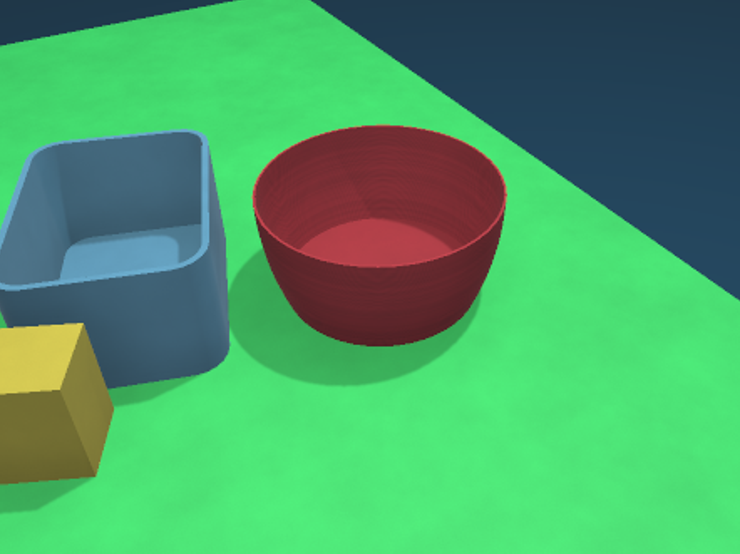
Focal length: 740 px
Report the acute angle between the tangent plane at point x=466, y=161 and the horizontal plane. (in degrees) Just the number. 87
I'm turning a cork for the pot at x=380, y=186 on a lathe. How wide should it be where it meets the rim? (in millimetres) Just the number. 170
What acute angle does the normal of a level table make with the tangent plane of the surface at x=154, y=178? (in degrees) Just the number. 0
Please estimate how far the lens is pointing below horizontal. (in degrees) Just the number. 41
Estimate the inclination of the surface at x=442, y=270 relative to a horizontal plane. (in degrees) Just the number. 87
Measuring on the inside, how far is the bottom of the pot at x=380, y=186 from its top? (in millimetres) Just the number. 79
